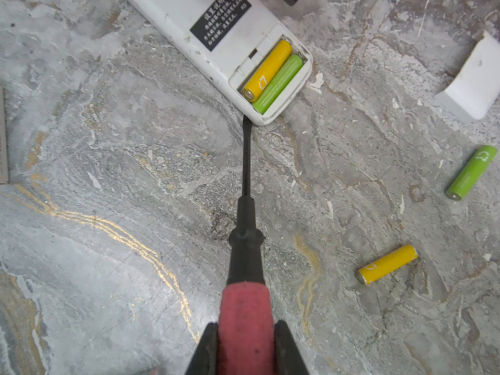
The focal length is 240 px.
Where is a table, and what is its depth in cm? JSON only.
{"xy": [104, 219], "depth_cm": 15.4}
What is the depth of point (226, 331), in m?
0.080
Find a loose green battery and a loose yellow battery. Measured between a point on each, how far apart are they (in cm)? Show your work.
Loose green battery: at (471, 173), depth ≈ 17.1 cm
Loose yellow battery: at (387, 264), depth ≈ 16.5 cm
Offset across the image ≈ 8.8 cm
Depth offset = 17.1 − 16.5 = 0.6 cm
Distance = √(offset across the image² + depth offset²) = √(8.8² + 0.6²) = 8.8 cm
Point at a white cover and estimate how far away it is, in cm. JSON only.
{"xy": [475, 76], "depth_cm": 16.7}
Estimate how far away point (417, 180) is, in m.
0.176
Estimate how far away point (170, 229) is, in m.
0.158
